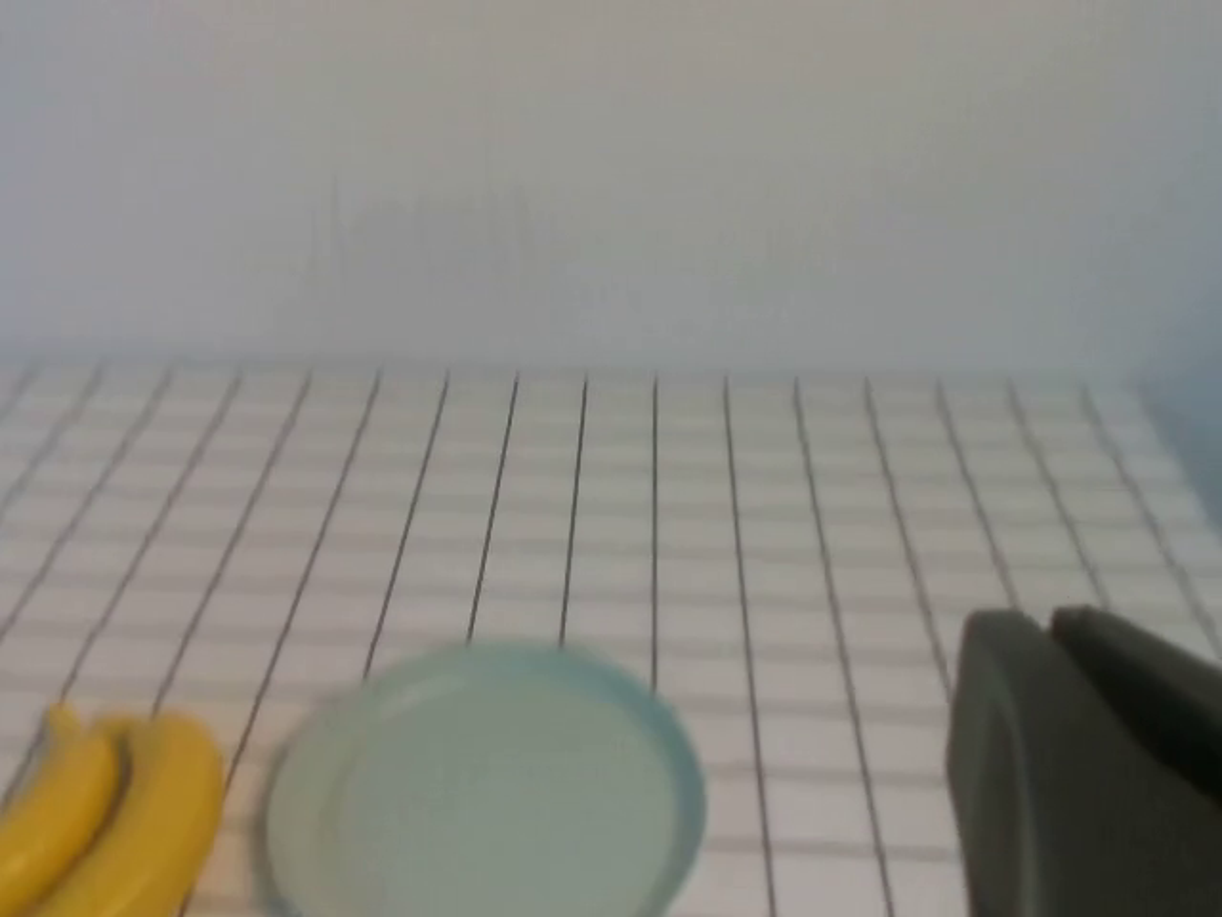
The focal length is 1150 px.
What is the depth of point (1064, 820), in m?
0.07
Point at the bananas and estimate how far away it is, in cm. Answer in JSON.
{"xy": [163, 810], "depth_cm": 46.8}
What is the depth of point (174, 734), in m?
0.50
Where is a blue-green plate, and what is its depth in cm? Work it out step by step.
Position in the image: (487, 791)
Opposite edges: (270, 779), (703, 779)
Size in pixels = 703 - 270 = 433 px
Physical size ≈ 18.6 cm
Distance = focal length * physical size / size in pixels = 1150 * 18.6 / 433 = 49.4 cm
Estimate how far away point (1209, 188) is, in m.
0.70
